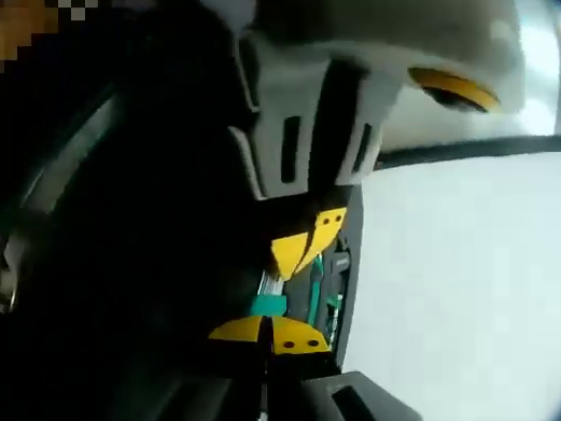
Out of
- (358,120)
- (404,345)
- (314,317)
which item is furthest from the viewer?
(404,345)

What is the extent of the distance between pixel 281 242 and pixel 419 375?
21.52 inches

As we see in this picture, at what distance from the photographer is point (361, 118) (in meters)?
0.089

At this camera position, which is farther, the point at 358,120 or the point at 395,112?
the point at 395,112

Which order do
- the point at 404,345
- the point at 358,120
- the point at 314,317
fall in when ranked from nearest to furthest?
the point at 358,120 → the point at 314,317 → the point at 404,345

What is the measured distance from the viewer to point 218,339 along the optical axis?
78 millimetres

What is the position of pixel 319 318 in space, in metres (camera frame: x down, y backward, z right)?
(0.110, -0.213, 0.041)

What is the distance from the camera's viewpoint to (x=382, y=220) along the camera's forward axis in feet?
2.181

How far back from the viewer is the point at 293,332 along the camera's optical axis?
0.088 meters

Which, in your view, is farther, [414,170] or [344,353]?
[414,170]

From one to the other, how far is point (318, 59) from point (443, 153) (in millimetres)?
842

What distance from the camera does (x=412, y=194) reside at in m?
0.658

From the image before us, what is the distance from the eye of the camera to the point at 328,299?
0.825ft

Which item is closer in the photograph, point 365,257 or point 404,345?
point 404,345

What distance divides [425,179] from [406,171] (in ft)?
0.269

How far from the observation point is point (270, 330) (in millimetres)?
97

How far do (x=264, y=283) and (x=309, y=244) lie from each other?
38 mm

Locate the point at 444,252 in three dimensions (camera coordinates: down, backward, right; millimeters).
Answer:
(114, -502, 453)

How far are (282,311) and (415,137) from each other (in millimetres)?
790

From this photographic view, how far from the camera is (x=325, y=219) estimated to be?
120 millimetres

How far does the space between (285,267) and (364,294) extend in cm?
52.0

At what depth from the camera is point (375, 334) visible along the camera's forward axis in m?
0.474

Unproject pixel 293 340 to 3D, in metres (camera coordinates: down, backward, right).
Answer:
(0.052, -0.080, 0.006)
